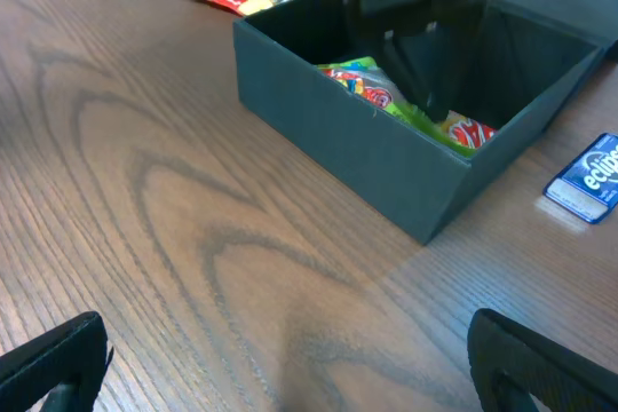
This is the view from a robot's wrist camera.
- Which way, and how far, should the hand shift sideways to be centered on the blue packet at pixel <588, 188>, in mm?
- Approximately 211mm to the right.
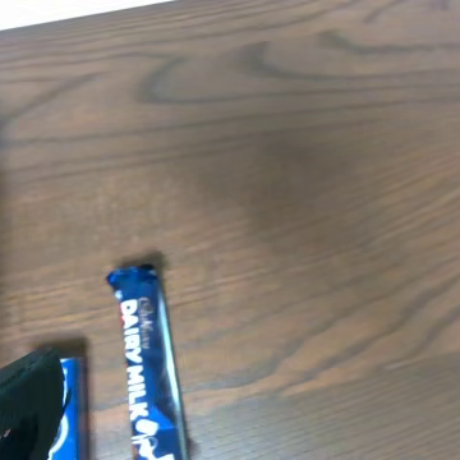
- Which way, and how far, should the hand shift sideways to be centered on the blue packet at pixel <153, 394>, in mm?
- Approximately 67mm to the left.
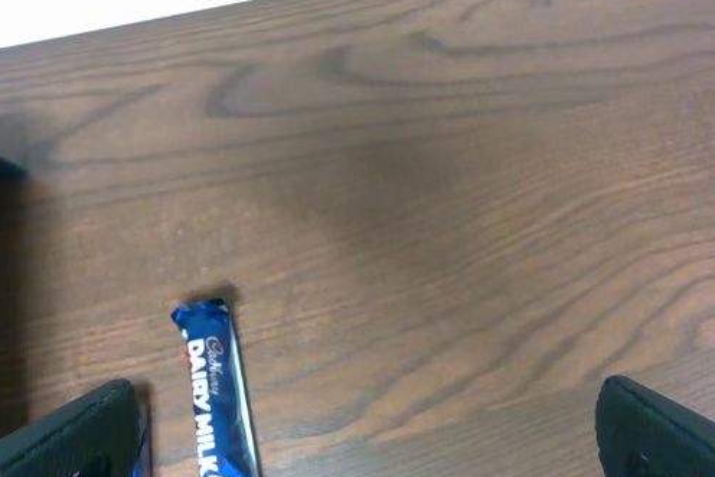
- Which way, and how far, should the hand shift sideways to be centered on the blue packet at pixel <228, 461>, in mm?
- Approximately 74mm to the left.
